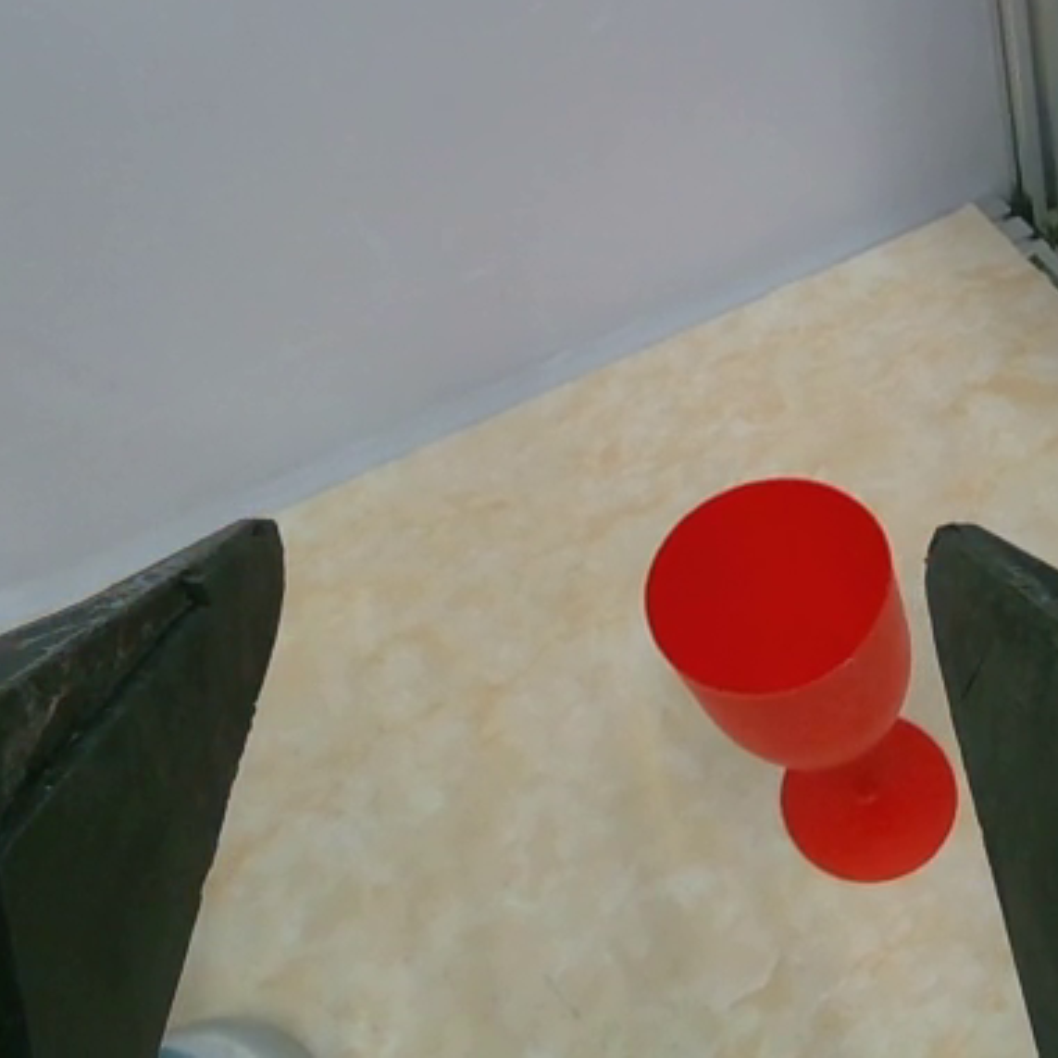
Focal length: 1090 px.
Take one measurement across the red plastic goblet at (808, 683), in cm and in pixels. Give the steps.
Physical span: about 6.8 cm
Edges: (706, 713), (909, 655)
Span in the image = sqrt((909 - 706)^2 + (713 - 655)^2) = 211 px
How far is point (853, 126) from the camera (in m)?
0.680
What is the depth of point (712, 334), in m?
0.705
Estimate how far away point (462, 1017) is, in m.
0.450
